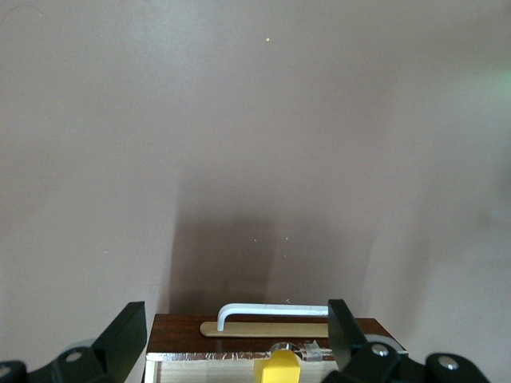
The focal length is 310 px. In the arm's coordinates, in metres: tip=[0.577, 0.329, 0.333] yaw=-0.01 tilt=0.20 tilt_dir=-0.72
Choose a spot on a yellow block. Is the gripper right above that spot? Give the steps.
Yellow block: at (281, 369)
Spot straight below the gripper: (216, 180)
Gap right in the image ≈ 0.066 m
Gap up in the image ≈ -0.208 m
Image right, in the arm's axes = (cos(yaw), sin(yaw)) = (cos(-0.01), sin(-0.01)) = (1.000, -0.010)
Image up, in the arm's axes = (-sin(yaw), cos(yaw)) = (0.010, 1.000)
Move = gap right × image right + gap up × image up = 0.066 × (1.000, -0.010) + (-0.208) × (0.010, 1.000) = (0.064, -0.209) m
Target = tip + move = (0.577, 0.329) + (0.064, -0.209) = (0.641, 0.120) m
Length of the move = √(0.064² + (-0.209)²) = 0.219 m
Lined up (within 0.02 m)? 0.219 ≥ 0.02, so no
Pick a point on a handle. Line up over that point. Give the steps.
Handle: at (293, 310)
Spot straight below the gripper: (216, 180)
Gap right in the image ≈ 0.085 m
Gap up in the image ≈ -0.140 m
Image right, in the arm's axes = (cos(yaw), sin(yaw)) = (cos(-0.01), sin(-0.01)) = (1.000, -0.010)
Image up, in the arm's axes = (-sin(yaw), cos(yaw)) = (0.010, 1.000)
Move = gap right × image right + gap up × image up = 0.085 × (1.000, -0.010) + (-0.140) × (0.010, 1.000) = (0.084, -0.141) m
Target = tip + move = (0.577, 0.329) + (0.084, -0.141) = (0.661, 0.188) m
Length of the move = √(0.084² + (-0.141)²) = 0.164 m
Lined up to begin with (within 0.02 m)? 0.164 ≥ 0.02, so no
